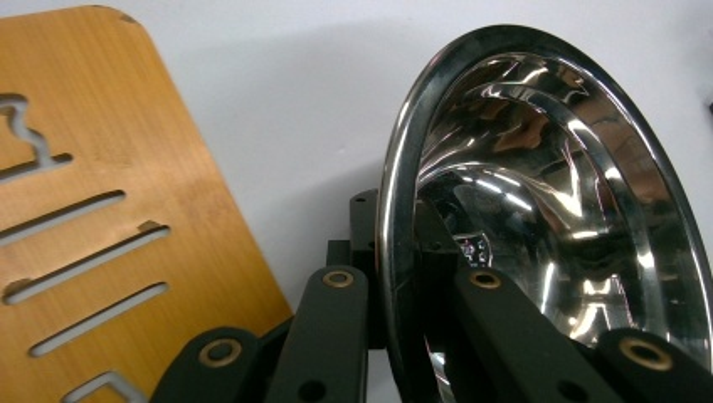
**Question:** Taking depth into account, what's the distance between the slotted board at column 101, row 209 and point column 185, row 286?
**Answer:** Somewhere around 32 mm.

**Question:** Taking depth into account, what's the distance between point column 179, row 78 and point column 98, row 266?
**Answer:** Somewhere around 66 mm.

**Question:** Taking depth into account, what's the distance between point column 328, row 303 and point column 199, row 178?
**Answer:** Somewhere around 73 mm.

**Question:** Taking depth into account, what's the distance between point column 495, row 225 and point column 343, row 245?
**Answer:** Somewhere around 93 mm.

